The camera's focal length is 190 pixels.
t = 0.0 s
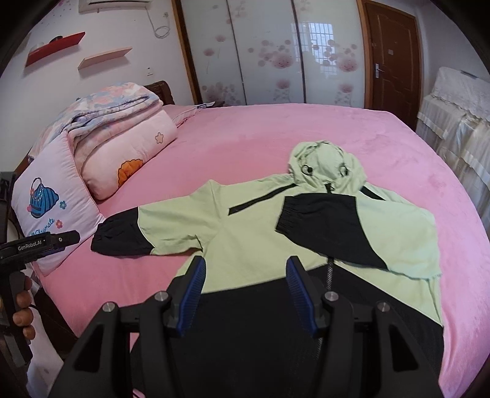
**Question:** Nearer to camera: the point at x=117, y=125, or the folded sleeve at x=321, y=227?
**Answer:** the folded sleeve at x=321, y=227

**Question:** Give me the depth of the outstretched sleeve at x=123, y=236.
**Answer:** approx. 436mm

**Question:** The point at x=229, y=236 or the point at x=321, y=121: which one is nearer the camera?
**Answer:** the point at x=229, y=236

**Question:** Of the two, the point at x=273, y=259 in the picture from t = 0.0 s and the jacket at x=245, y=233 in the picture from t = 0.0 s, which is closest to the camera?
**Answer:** the point at x=273, y=259 in the picture from t = 0.0 s

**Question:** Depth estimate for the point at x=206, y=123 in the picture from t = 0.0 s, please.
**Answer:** approx. 1133mm

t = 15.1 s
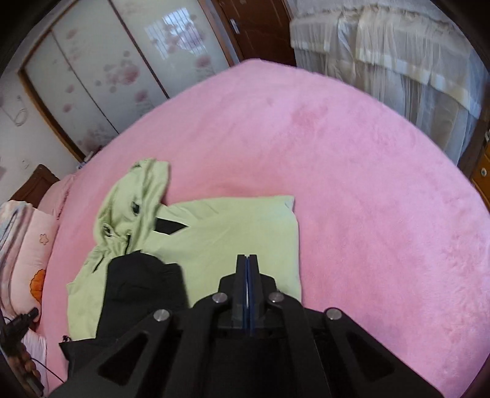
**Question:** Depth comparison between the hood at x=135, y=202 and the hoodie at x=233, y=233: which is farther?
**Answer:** the hood

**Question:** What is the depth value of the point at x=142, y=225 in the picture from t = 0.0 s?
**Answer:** approx. 452mm

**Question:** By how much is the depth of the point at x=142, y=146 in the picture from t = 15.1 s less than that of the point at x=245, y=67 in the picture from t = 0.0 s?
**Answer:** 1017mm

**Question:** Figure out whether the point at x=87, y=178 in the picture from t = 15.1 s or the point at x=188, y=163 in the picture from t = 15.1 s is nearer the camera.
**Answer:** the point at x=188, y=163 in the picture from t = 15.1 s

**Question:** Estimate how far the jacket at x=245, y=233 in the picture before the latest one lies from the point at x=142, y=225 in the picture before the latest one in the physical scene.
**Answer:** approx. 287mm

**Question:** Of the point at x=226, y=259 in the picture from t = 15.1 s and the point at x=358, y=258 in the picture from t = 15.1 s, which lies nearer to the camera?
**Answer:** the point at x=358, y=258 in the picture from t = 15.1 s

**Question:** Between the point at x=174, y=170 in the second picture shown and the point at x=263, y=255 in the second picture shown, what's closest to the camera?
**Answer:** the point at x=263, y=255 in the second picture shown

